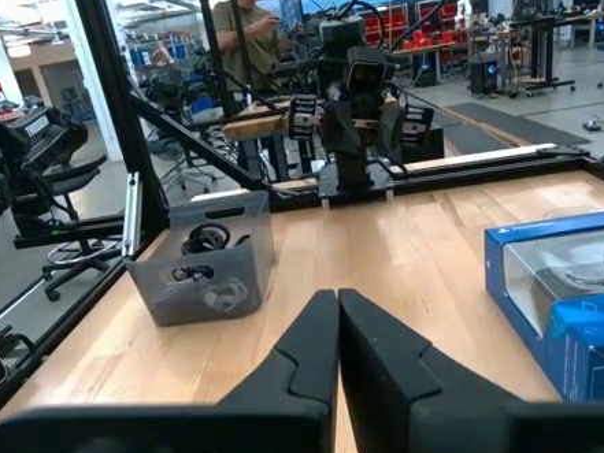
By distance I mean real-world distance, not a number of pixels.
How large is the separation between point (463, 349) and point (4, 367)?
429 millimetres

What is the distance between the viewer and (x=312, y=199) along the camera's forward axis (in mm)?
759

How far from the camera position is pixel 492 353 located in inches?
13.89

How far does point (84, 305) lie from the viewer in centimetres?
55.7

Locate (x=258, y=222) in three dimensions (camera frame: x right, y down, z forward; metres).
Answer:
(-0.050, -0.005, 0.507)

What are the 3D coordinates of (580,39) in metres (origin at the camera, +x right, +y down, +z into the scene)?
(3.441, -2.321, 5.484)

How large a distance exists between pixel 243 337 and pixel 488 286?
0.805 feet

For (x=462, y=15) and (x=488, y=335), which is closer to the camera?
(x=488, y=335)

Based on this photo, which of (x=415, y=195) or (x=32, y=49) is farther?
(x=32, y=49)

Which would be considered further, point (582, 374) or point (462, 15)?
point (462, 15)

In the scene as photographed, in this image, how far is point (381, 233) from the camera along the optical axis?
61.5 cm

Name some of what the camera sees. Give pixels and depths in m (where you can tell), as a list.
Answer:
- person (248, 30)
- tray (222, 292): 0.462 m

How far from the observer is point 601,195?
0.602 metres

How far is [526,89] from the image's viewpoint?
5068 mm

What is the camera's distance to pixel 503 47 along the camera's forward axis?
4.897 meters

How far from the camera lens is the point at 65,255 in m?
2.833

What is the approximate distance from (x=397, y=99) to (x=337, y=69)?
9.4cm

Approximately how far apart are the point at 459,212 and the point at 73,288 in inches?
99.27
